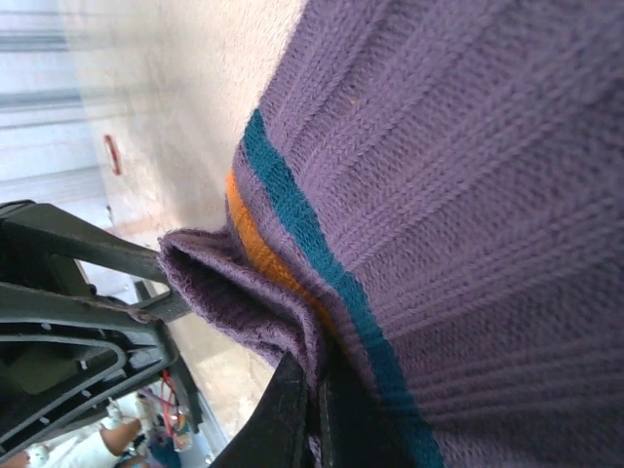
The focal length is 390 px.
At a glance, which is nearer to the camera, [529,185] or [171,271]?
[529,185]

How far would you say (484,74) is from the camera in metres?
0.05

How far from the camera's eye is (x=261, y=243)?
0.335 ft

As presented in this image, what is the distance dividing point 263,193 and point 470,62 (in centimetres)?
5.6

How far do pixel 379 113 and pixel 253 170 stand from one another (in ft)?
0.13

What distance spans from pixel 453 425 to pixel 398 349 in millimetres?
16

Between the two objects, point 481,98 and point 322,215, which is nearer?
point 481,98

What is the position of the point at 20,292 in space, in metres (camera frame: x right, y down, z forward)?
(-0.078, 0.017, 0.102)

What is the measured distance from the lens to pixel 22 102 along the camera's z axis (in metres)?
0.51

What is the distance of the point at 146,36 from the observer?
174mm

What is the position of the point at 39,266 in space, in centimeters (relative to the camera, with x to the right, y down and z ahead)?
(-10.2, 1.3, 14.4)

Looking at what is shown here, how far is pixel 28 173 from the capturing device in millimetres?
552

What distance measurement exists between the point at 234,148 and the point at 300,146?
4.9cm

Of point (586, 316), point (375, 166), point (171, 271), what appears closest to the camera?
point (586, 316)

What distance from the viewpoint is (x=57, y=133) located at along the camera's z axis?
547mm

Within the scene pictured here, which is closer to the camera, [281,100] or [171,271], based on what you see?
[281,100]

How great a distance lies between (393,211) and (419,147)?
0.49 inches

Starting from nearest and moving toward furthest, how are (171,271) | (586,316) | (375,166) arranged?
1. (586,316)
2. (375,166)
3. (171,271)

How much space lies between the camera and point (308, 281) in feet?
0.30

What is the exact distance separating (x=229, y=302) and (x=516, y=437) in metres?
0.07

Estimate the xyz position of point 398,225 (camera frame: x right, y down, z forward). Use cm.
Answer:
(1.6, -0.1, 6.9)

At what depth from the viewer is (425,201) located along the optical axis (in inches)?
2.50

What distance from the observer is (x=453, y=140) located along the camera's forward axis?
5.7 centimetres
